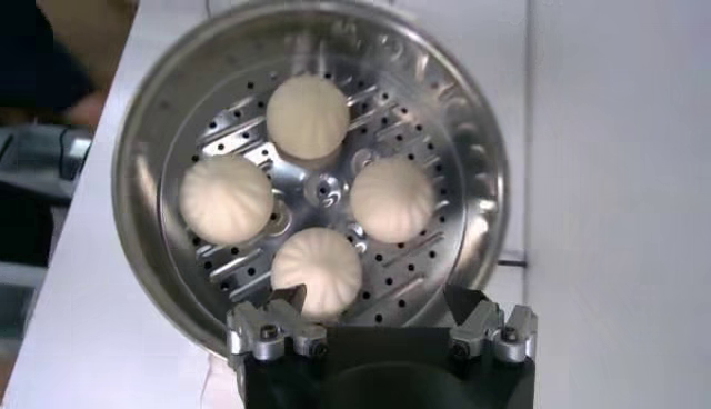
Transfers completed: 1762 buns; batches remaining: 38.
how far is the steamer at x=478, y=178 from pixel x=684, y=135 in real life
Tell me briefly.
As the crow flies, pixel x=684, y=135 to the steamer at x=478, y=178 is 18.8 centimeters.
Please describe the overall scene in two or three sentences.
A round, shiny metal steamer with a perforated base holds four pale, pleated buns arranged around its centre. A dark gripper with metallic fittings extends into view from the bottom edge. The surroundings are mostly white, with some dark, indistinct items at the left.
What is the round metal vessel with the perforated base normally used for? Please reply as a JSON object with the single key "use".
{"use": "steaming food"}
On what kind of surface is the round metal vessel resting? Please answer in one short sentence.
It is resting on a white, flat surface.
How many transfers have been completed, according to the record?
1762 buns
